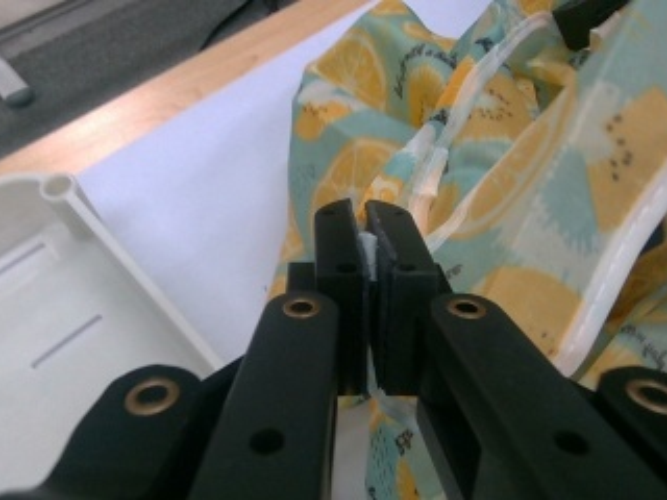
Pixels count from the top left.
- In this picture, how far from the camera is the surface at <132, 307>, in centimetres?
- 22.0 centimetres
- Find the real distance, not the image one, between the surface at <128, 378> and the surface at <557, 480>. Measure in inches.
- 2.2 inches
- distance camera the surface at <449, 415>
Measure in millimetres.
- 77 millimetres
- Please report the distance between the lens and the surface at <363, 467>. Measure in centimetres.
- 19.4 centimetres
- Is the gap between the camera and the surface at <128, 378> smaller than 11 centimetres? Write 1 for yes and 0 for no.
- 1
